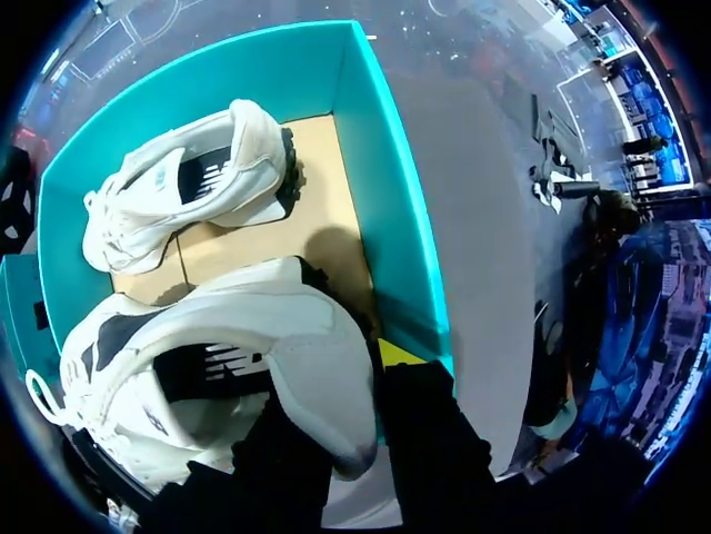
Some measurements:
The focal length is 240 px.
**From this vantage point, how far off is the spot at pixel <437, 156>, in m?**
It's roughly 0.277 meters from the lens.

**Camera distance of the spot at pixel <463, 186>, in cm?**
Roughly 28.5 centimeters from the viewpoint.

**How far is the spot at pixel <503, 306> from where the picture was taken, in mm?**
The depth is 305 millimeters.

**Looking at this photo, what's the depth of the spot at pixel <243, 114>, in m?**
0.107 meters.

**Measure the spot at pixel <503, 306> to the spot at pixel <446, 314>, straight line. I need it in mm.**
It's about 250 millimeters.

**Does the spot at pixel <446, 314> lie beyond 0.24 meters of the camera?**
Nope.

